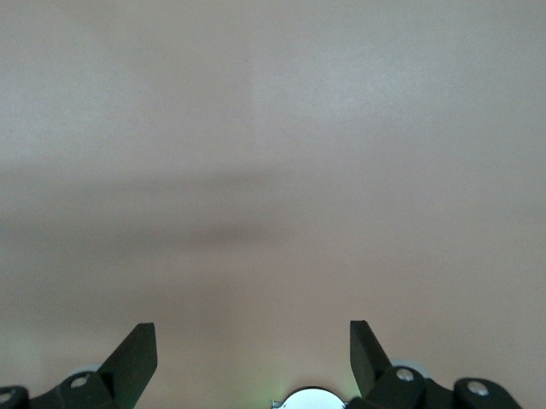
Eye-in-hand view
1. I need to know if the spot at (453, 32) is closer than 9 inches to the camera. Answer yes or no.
No
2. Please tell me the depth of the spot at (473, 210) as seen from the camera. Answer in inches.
23.6 inches
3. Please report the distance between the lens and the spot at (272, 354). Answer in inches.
27.5 inches
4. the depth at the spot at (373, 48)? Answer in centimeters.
54.4 centimeters
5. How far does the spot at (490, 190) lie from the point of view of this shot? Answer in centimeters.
58.7 centimeters
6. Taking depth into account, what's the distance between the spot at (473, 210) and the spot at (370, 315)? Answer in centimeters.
28.1 centimeters
